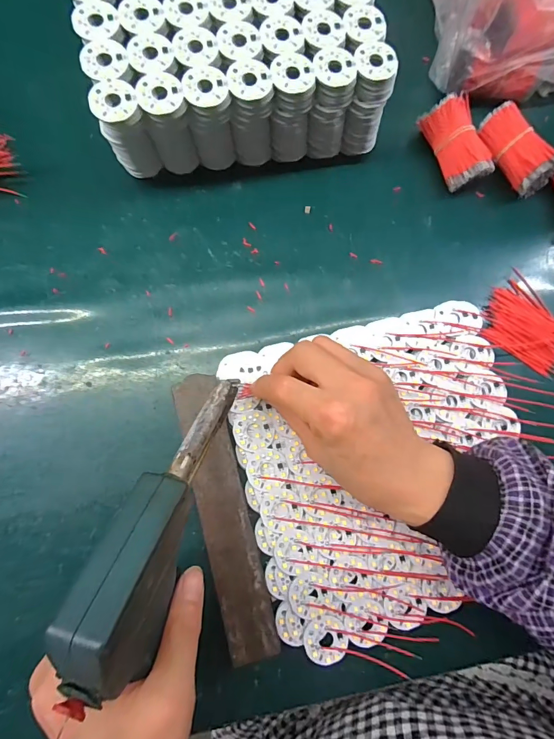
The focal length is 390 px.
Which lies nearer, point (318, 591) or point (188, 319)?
point (318, 591)

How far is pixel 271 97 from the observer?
0.28 m

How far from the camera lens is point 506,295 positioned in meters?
0.34

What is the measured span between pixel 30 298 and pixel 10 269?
0.095 feet

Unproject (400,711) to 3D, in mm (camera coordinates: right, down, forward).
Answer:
(78, 215, 248)

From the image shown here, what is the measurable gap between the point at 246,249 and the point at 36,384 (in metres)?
0.20

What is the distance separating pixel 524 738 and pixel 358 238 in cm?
35.2

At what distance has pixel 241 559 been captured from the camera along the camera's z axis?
278 mm

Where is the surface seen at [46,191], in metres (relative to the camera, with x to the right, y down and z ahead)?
(-0.193, -0.149, 0.330)

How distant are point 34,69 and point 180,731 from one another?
49.0 centimetres

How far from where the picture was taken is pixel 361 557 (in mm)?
290

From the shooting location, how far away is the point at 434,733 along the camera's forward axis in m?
0.23

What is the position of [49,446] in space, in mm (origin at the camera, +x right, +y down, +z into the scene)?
(-172, 59, 299)

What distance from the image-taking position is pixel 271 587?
28.5 cm

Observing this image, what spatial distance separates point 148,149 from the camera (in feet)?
0.99

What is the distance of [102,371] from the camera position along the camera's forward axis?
0.31 m

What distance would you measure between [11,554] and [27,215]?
10.43 inches

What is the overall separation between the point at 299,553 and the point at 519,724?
6.29 inches

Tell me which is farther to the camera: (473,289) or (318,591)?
(473,289)

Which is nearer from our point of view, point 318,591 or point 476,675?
point 318,591

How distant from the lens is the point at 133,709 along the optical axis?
0.18 metres
